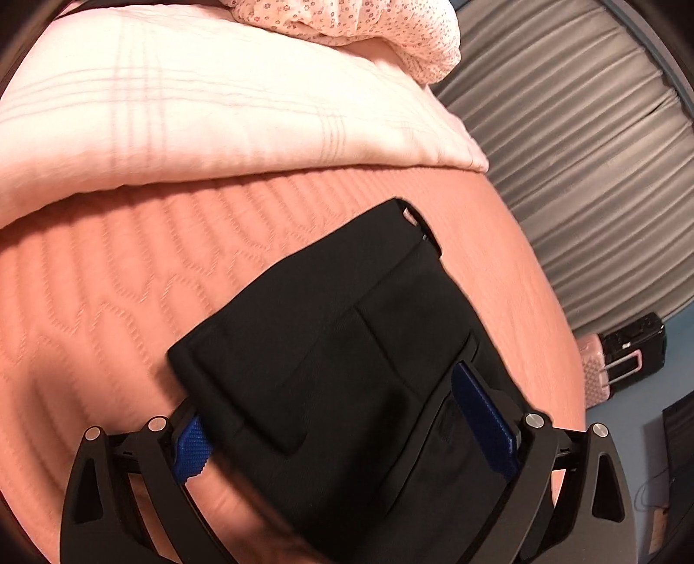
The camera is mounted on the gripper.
[request] distance camera the pants near (329, 347)
Reply in plain English.
[reply] Close to 123 mm.
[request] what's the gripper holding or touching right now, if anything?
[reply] a black piece of clothing
[request] farther from camera: the spot at pixel (465, 177) or the folded pale blanket near (173, 108)? Reply in plain English.
[reply] The spot at pixel (465, 177) is farther.
[request] Out of the spot at pixel (223, 293) and the spot at pixel (540, 353), which one is the farther away? Reply in plain English.
[reply] That's the spot at pixel (540, 353).
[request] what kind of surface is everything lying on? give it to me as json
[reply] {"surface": "bed", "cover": "quilted, salmon pink"}
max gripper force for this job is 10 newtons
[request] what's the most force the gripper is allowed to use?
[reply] the gripper can use up to 10 newtons.
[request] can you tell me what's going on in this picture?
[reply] a two-fingered gripper with blue pads is at a black garment lying on a quilted salmon-colored cover, with pale bedding behind it and a grey pleated curtain off to the right.
